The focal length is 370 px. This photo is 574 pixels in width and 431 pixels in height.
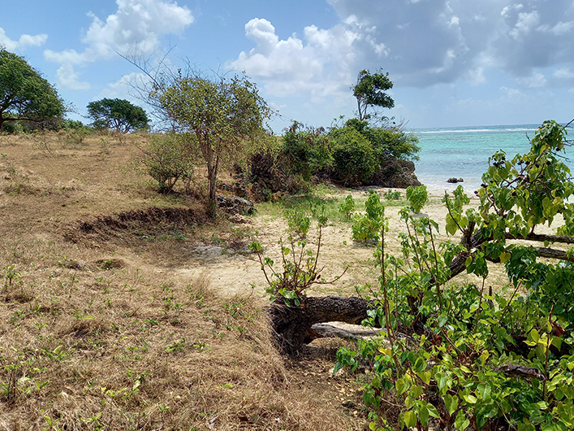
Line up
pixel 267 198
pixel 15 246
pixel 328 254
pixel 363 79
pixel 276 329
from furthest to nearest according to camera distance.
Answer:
1. pixel 363 79
2. pixel 267 198
3. pixel 328 254
4. pixel 15 246
5. pixel 276 329

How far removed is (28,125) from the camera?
2729 centimetres

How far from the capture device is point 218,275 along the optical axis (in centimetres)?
641

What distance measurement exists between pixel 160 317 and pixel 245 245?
432cm

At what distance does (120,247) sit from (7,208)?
250cm

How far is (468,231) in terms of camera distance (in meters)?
2.61

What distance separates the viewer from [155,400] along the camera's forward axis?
109 inches

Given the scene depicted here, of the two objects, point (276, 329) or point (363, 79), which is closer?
point (276, 329)

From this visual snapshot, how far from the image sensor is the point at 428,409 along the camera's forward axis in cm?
175

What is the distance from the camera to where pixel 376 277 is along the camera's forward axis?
6271mm

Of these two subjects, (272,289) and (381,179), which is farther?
(381,179)

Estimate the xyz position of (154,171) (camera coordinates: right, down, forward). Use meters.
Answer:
(-3.84, -1.29, 10.83)

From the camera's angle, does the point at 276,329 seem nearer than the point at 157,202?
Yes

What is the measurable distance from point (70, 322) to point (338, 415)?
261 centimetres

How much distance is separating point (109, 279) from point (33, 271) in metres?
0.86

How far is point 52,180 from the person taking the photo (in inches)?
393

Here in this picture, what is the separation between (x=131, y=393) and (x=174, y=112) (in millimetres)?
7560

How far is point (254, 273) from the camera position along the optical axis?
6475 millimetres

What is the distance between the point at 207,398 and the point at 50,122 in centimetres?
2897

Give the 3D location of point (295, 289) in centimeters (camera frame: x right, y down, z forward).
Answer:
(11, 87, 432)

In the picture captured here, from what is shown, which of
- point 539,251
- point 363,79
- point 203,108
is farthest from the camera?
point 363,79

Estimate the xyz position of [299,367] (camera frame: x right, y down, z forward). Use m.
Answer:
(0.13, 1.62, 3.92)

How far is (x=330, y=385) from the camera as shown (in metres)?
3.61
